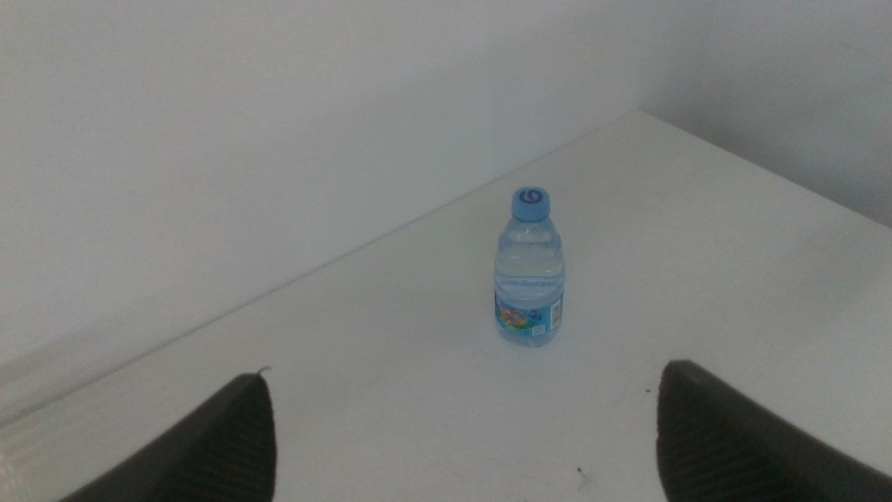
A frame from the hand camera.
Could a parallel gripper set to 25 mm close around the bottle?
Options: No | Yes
No
